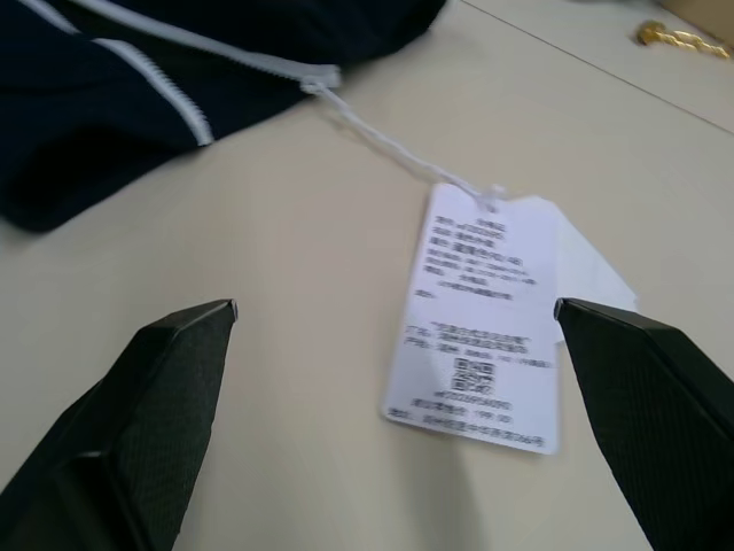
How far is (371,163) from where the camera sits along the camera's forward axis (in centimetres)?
20.5

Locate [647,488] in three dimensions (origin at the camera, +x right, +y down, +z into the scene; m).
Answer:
(0.044, 0.033, 0.069)

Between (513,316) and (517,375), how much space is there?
0.024 m

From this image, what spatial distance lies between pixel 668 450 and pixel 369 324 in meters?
0.105

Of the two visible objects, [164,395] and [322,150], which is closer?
[164,395]

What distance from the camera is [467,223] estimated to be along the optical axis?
18.8 cm

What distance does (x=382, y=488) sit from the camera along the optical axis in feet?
0.429

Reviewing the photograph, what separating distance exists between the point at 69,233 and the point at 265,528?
0.397 ft

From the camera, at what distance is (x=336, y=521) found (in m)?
0.124

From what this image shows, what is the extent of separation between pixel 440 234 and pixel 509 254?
0.029 meters

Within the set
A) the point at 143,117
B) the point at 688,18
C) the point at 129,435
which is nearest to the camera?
the point at 129,435

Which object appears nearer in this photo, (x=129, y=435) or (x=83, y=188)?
(x=129, y=435)

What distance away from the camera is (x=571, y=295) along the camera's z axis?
17.6 centimetres

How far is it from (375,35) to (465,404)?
0.182 m

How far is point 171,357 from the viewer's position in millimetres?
69

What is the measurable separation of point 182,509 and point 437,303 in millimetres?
114

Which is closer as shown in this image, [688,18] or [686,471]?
[686,471]

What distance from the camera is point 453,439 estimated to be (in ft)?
0.459

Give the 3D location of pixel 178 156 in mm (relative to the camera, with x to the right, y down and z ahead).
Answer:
(-78, -50, 192)

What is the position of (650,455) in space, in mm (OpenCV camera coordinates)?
(44, 27, 68)

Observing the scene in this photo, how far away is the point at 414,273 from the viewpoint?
17.2 cm

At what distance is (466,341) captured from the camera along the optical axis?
0.159m

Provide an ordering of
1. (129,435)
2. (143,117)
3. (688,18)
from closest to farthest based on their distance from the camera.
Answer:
(129,435) < (143,117) < (688,18)
